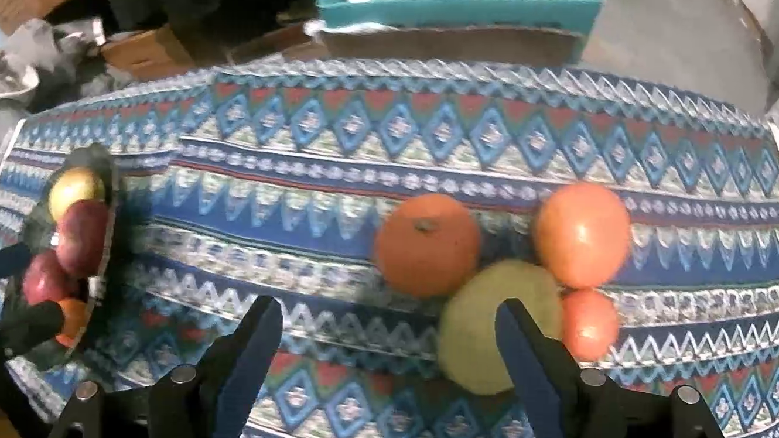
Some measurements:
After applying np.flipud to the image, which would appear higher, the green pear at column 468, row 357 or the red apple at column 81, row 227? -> the green pear
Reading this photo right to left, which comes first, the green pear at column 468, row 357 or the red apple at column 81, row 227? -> the green pear
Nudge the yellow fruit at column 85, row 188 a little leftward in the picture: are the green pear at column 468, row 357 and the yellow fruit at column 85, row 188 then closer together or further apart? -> further apart
